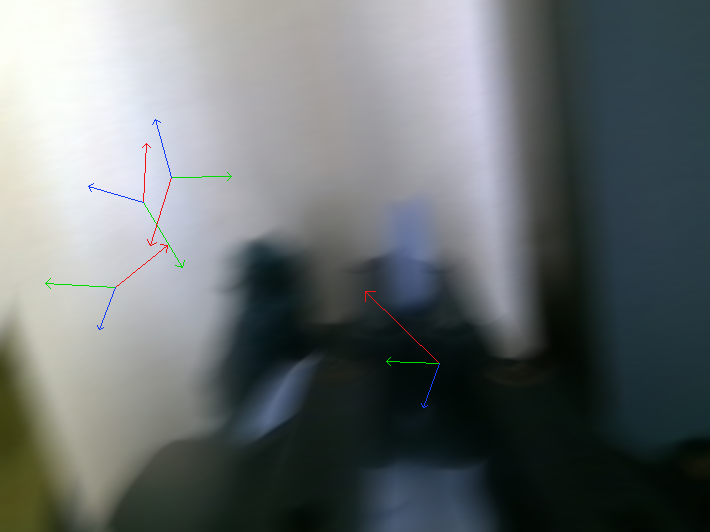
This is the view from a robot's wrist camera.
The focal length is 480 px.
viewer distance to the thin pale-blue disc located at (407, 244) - 3.6 inches
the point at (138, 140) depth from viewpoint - 4.8 inches
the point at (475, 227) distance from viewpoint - 4.7 inches
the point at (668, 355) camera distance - 4.7 inches
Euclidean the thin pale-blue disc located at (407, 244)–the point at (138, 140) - 3.0 inches
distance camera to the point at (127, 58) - 4.6 inches
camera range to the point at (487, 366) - 2.9 inches
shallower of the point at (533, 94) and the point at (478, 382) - The point at (478, 382)
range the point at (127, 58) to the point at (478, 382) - 4.3 inches
